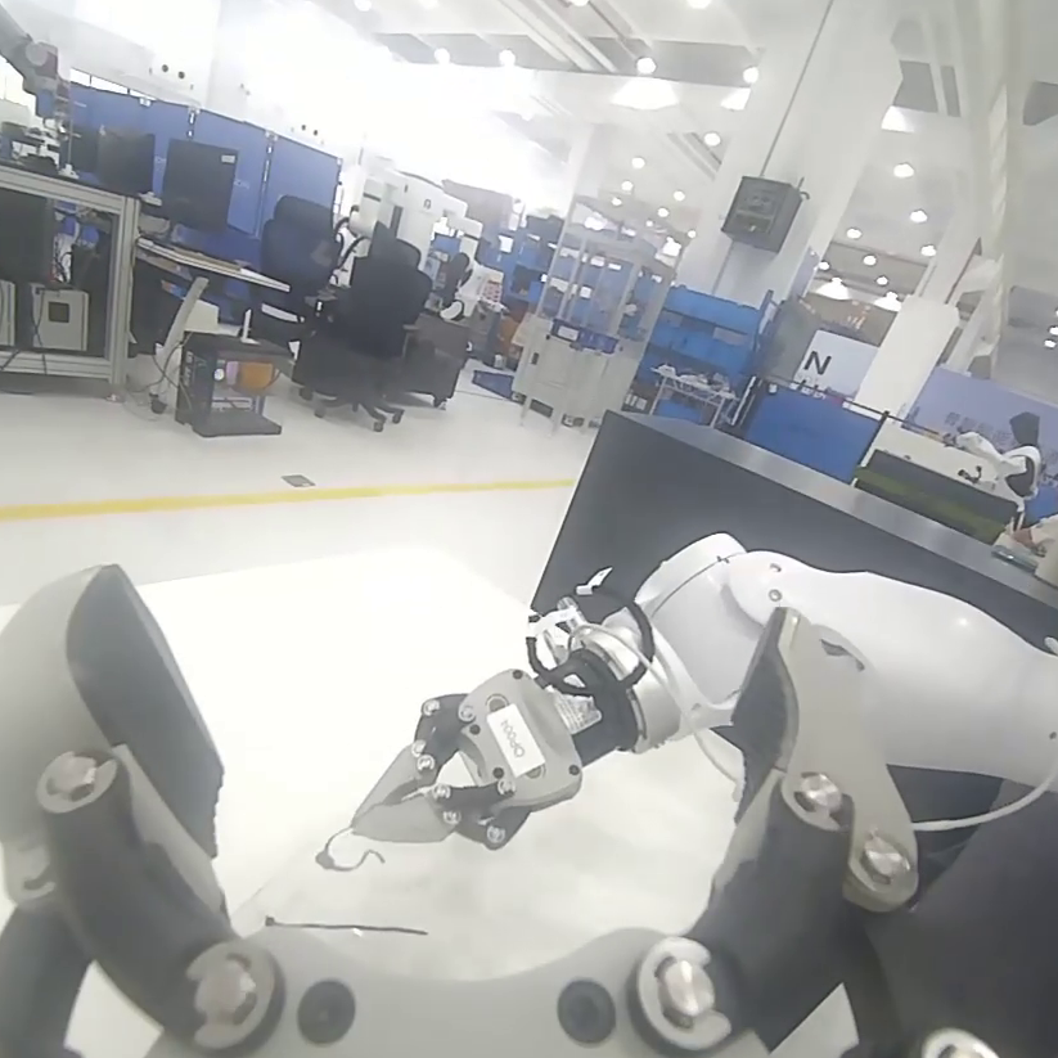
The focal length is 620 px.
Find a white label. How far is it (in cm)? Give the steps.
Location: (512, 734)
Endpoints: (500, 708), (530, 771)
Apparent size = sqrt((530 - 500)^2 + (771 - 708)^2) = 70 px
Real size ≈ 3.5 cm
Distance from the camera = focal length * real size / apparent size = 620 * 3.5 / 70 = 31.0 cm
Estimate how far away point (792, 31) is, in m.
5.52
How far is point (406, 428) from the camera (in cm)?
431.6
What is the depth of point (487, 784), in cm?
30.9
